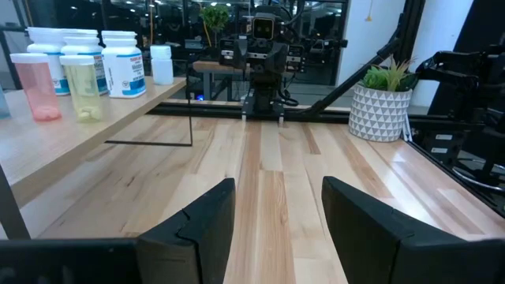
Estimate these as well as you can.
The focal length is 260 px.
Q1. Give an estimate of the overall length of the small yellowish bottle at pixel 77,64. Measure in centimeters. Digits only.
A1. 6.2

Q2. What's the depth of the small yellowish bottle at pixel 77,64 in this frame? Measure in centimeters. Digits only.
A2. 22.7

